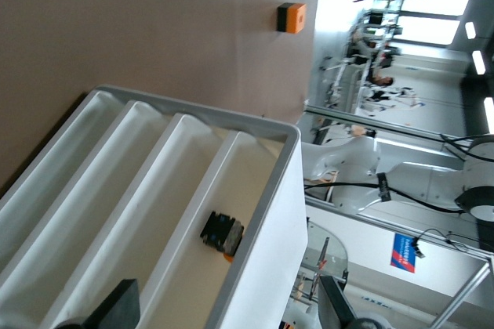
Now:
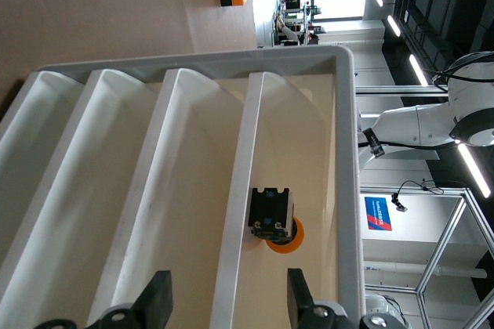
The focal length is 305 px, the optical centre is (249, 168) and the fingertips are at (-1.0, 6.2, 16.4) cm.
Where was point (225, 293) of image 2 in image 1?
[159, 271]
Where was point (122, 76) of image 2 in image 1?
[148, 108]
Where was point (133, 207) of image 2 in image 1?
[123, 205]
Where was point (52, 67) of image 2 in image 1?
[107, 88]
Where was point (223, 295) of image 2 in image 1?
[157, 273]
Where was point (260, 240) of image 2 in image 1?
[211, 248]
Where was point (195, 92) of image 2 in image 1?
[195, 130]
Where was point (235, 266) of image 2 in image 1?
[171, 257]
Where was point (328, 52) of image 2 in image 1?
[284, 130]
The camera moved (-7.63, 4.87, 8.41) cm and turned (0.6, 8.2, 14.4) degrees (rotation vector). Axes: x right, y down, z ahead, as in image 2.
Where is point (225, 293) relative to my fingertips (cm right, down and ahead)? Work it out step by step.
Same point in image 1: (159, 271)
Lens distortion: small
Without the rotation = (159, 271) rotated by (-0.6, -8.2, -14.4) degrees = (140, 305)
Shift in x = 140 - 225 = -85 px
Pixels from centre = 140 - 249 = -109 px
Depth = (focal length * move right - pixels from centre * move ahead) / shift = (305 * (-7.63) - (-109) * 8.41) / (-85) = (-2327.15 - (-916.69)) / (-85) = -1410.46 / (-85) = 16.6 cm
Right of the camera = (x - centre x) * depth / focal length = (225 - 249) * 16.6 / 305 = -1.3 cm
Down from the camera = (y - centre y) * depth / focal length = (293 - 168) * 16.6 / 305 = 6.8 cm
Offset = (right, down, depth) - fingertips = (-1.3, 6.8, 16.6) - (-1.0, 6.2, 16.4) = (-0.3, 0.6, 0.2) cm
If I closed now, would that point be between the fingertips? yes
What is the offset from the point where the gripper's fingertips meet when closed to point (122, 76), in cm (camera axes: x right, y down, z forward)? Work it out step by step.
Same point in image 1: (148, 108)
Lens distortion: small
Without the rotation = (148, 108) rotated by (-0.6, -8.2, -14.4) degrees = (85, 142)
Shift in y = 142 - 76 = 66 px
Pixels from centre = 142 - 168 = -26 px
Depth = (focal length * move down - pixels from centre * move ahead) / shift = (305 * 4.87 - (-26) * 8.41) / 66 = (1485.35 - (-218.66)) / 66 = 1704.01 / 66 = 25.8 cm
Right of the camera = (x - centre x) * depth / focal length = (122 - 249) * 25.8 / 305 = -10.7 cm
Down from the camera = (y - centre y) * depth / focal length = (76 - 168) * 25.8 / 305 = -7.8 cm
Offset = (right, down, depth) - fingertips = (-10.7, -7.8, 25.8) - (-1.0, 6.2, 16.4) = (-9.7, -14.0, 9.4) cm
If I closed now, would that point be between the fingertips? no
